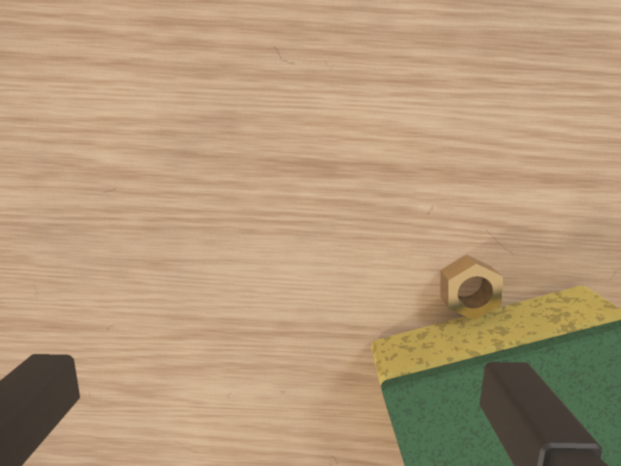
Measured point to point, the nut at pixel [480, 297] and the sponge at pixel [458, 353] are 2.6 centimeters apart.
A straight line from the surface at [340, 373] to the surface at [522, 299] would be 7.8 centimeters long.
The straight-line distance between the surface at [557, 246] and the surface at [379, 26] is 10.3 centimeters.
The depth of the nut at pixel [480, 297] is 15.4 centimeters.
